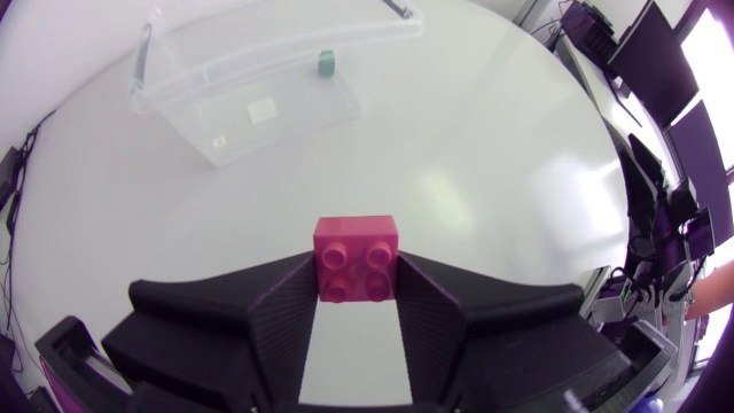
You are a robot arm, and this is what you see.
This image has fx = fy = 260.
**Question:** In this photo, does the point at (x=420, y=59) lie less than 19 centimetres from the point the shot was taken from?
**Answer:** no

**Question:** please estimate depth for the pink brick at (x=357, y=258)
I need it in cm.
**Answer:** 9.3 centimetres

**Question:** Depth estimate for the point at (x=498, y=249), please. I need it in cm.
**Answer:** 32.2 centimetres

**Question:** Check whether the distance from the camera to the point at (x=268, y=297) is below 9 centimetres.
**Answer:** yes

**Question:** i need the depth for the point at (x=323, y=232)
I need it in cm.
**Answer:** 9.4 centimetres

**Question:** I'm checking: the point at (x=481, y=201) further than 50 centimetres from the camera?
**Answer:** no

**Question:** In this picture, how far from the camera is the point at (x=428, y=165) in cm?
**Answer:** 35.5 centimetres

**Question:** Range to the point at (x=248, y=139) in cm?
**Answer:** 33.1 centimetres

